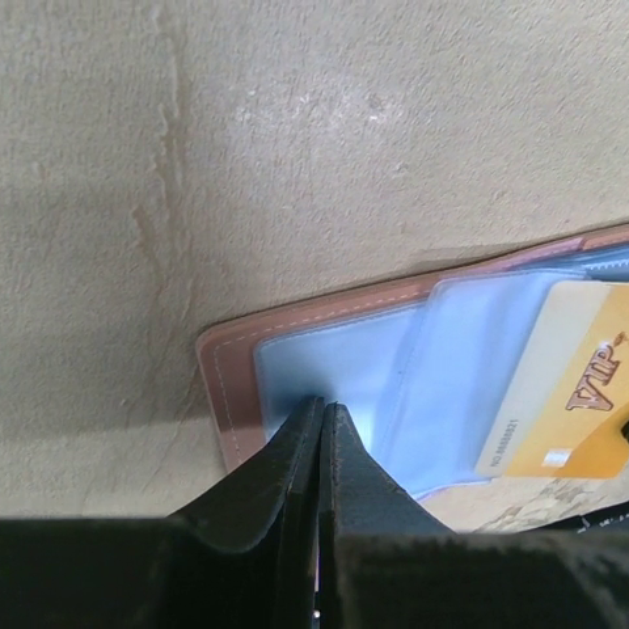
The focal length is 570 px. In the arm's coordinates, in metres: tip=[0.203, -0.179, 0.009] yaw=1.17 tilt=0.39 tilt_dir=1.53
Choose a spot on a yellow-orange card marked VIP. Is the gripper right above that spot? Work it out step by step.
Yellow-orange card marked VIP: pixel (608, 380)
Where the gripper would land: (316, 397)
Offset right in the picture ≈ 0.088 m
Offset up in the picture ≈ -0.010 m (measured parallel to the ground, though from here the point appears above the landing spot)
Picture right, in the arm's axes = (cos(yaw), sin(yaw)) = (cos(1.17), sin(1.17)) = (0.390, 0.921)
Picture up, in the arm's axes = (-sin(yaw), cos(yaw)) = (-0.921, 0.390)
Move = offset right * picture right + offset up * picture up = 0.088 * (0.390, 0.921) + (-0.010) * (-0.921, 0.390) = (0.044, 0.077) m
Goal = tip + move = (0.203, -0.179) + (0.044, 0.077) = (0.247, -0.102) m
Distance to move = sqrt(0.044^2 + 0.077^2) = 0.089 m
Lined up (within 0.02 m)? 0.089 >= 0.02, so no
